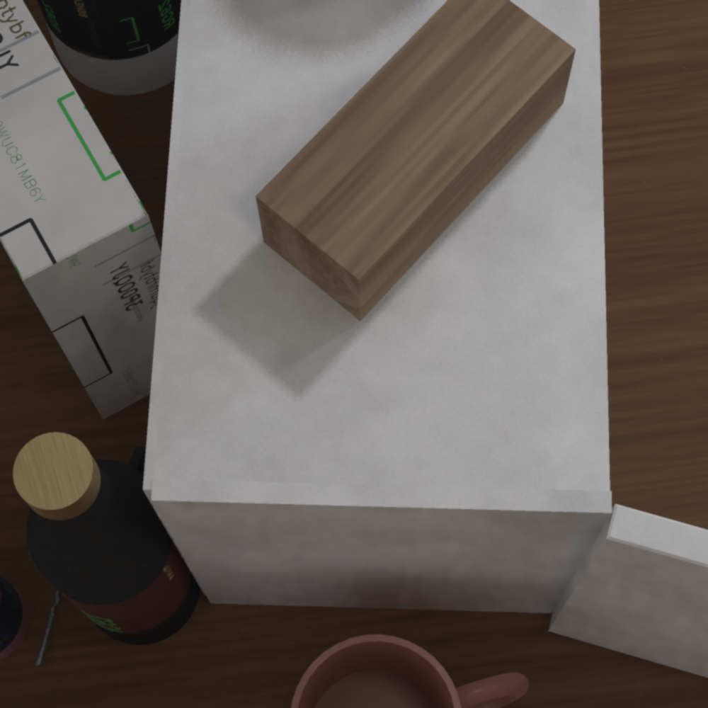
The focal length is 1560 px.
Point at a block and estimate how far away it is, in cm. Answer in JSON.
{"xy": [414, 148], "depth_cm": 58.9}
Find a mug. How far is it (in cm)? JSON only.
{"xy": [395, 679], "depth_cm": 78.0}
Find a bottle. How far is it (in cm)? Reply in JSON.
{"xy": [103, 541], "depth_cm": 63.3}
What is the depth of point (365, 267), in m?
0.574
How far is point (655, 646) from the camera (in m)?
0.745
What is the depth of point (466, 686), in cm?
70.0
